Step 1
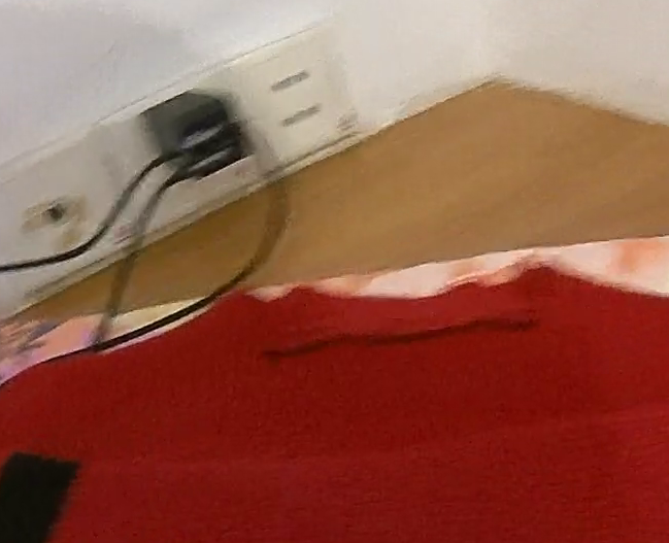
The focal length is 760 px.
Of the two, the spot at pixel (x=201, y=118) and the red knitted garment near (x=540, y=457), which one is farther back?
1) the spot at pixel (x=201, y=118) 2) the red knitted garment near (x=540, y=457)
1

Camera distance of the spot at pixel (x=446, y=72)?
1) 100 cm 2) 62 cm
2

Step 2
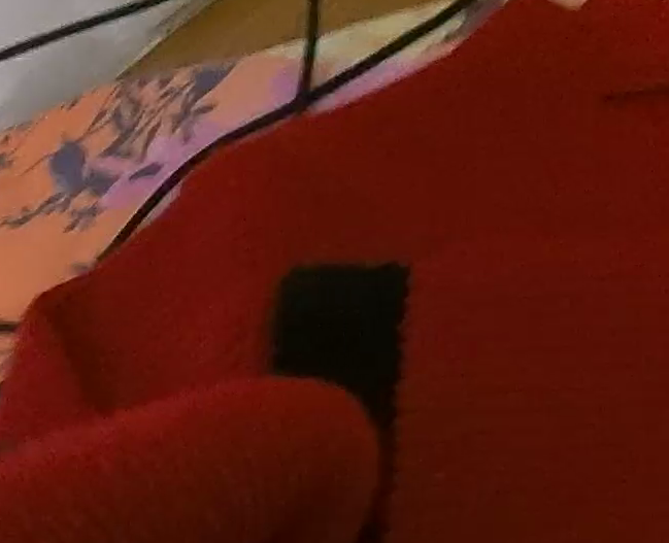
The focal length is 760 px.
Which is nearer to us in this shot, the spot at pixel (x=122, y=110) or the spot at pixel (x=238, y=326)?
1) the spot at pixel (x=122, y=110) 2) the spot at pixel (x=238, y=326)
2

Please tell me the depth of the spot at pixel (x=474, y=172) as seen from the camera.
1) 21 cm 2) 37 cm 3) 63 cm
1

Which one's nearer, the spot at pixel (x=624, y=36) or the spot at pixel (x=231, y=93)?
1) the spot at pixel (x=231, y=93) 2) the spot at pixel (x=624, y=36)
2

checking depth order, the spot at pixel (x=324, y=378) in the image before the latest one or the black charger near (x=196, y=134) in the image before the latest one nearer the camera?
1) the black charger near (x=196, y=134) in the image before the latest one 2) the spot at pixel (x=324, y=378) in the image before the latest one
2

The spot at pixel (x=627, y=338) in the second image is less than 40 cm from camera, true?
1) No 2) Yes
2

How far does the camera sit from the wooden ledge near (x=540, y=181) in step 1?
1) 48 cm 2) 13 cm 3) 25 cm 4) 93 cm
1

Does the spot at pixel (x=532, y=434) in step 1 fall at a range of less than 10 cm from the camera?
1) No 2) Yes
1

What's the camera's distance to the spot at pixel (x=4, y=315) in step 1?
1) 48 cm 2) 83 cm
1

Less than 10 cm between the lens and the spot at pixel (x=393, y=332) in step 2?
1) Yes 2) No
2

